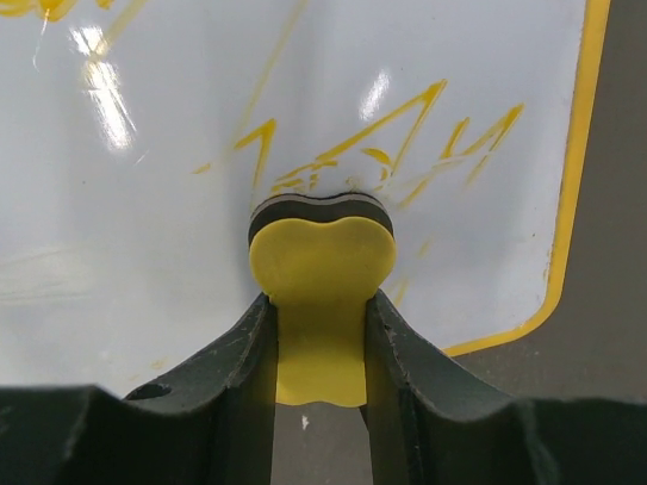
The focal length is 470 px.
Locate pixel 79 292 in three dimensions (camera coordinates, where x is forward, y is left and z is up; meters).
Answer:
(0.140, 0.073, -0.015)

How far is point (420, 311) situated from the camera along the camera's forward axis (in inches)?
6.60

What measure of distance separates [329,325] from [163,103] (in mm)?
74

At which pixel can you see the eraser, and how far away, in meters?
(322, 257), 0.125 meters

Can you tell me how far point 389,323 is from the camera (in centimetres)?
11.2

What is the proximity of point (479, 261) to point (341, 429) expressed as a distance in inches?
4.00

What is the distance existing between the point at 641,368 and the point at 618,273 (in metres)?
0.04

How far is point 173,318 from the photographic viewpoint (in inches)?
5.98

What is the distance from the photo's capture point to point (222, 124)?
11.8 cm

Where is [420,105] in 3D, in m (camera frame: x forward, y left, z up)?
(0.122, -0.026, 0.036)

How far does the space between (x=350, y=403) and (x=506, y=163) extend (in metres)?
0.09

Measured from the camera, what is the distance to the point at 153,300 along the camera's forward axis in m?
0.15

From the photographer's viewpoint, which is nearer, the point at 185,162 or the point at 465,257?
the point at 185,162

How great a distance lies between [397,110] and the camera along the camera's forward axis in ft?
0.40

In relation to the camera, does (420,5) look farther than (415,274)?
No

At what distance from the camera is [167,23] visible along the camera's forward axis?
102mm

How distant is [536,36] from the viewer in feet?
0.38

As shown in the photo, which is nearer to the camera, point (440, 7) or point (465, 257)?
point (440, 7)
